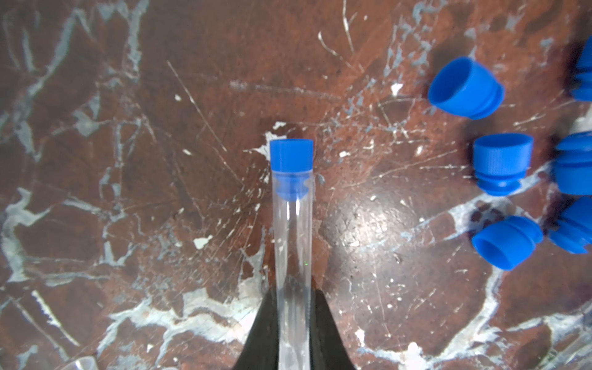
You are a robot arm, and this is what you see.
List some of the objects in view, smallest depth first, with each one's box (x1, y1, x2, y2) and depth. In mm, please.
blue plastic cap: [428, 57, 505, 120], 66 mm
blue plastic cap: [473, 133, 533, 196], 74 mm
blue plastic cap: [270, 139, 314, 173], 79 mm
blue plastic cap: [471, 216, 543, 270], 81 mm

